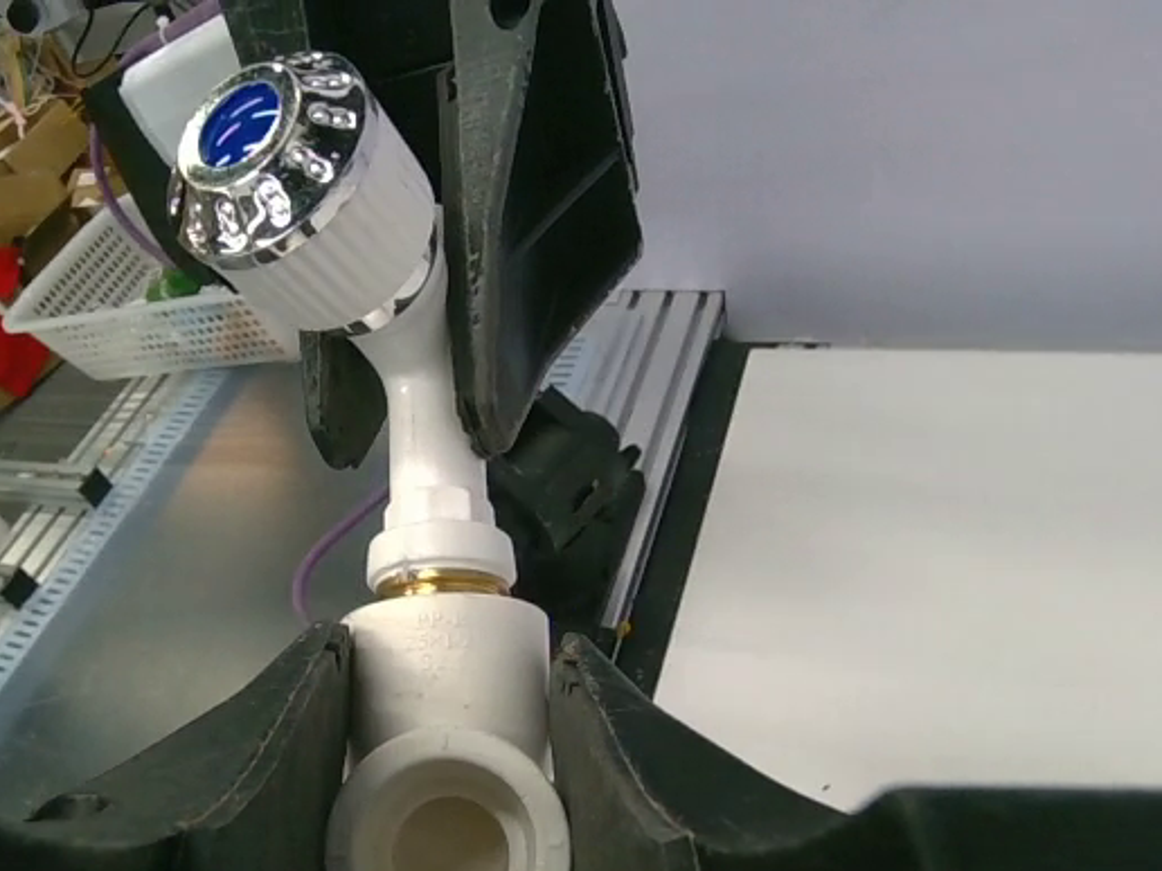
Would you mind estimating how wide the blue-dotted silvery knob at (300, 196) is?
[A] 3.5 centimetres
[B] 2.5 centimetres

[A] 3.5 centimetres

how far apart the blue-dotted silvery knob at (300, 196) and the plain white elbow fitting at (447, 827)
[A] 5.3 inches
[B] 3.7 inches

[B] 3.7 inches

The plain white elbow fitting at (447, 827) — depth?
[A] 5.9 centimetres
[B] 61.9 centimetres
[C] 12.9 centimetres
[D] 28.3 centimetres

[C] 12.9 centimetres

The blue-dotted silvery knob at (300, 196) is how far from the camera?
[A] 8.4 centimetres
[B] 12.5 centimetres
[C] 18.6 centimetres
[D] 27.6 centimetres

[B] 12.5 centimetres

